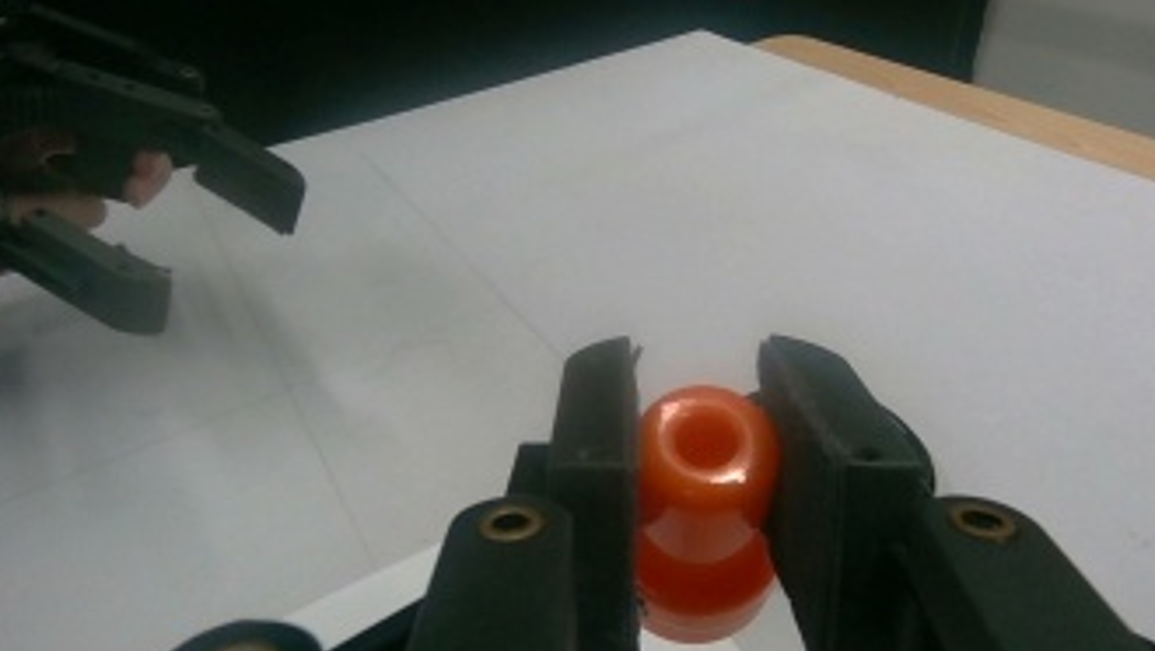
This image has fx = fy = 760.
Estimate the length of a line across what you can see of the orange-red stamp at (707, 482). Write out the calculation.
Real size ≈ 3.4 cm
Opposite edges: (702, 642), (711, 387)
Apparent size = √((711 − 702)² + (642 − 387)²) = 255 px
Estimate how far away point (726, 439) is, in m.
0.09
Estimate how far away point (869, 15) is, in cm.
121.4
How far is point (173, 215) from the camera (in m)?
0.40
